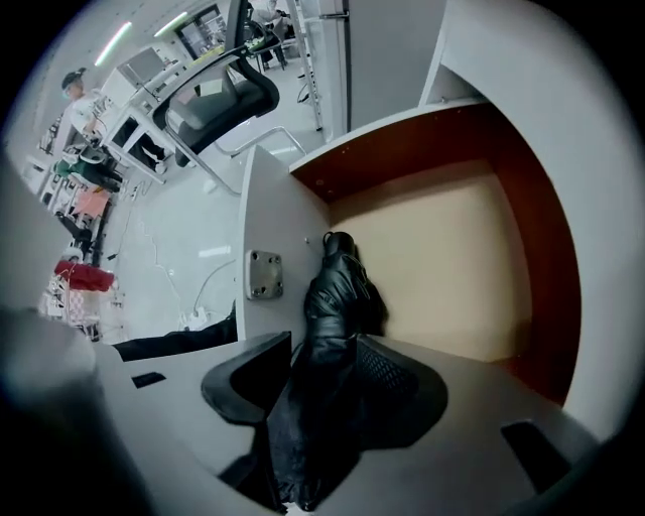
Query: Where in the image do you see the black folded umbrella, and how far from the camera (in centimeters)? If it isn't there, say "absent".
Result: (338, 303), 14 cm
Query: So how far away from us is point (270, 228) in this picture (centimeters)? Number only.
Result: 15
Query: Point to the open drawer. If it isn't there, say "absent".
Result: (443, 271)
